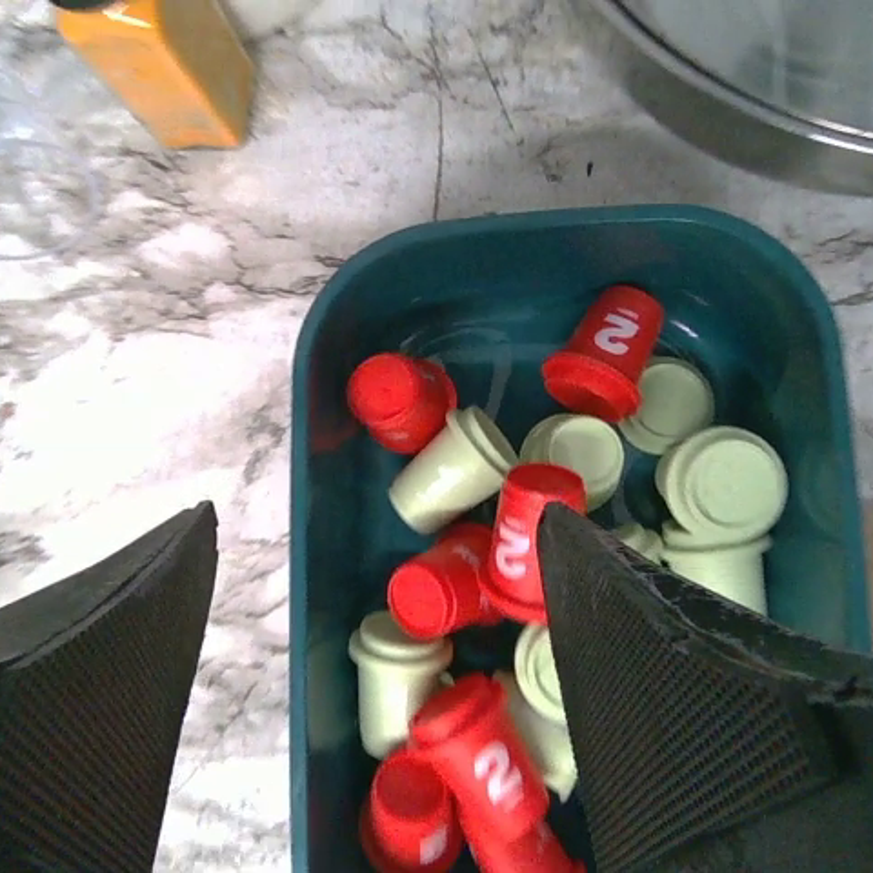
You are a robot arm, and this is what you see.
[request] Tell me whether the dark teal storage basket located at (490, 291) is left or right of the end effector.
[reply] Pretty sure it's right.
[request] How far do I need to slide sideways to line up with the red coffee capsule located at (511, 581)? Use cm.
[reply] Roughly 4.4 cm right for the red coffee capsule located at (511, 581).
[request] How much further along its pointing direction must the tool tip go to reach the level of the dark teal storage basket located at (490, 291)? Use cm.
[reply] 13.4 cm more.
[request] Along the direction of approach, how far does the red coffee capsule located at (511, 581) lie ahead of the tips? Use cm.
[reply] About 2.5 cm, forward only.
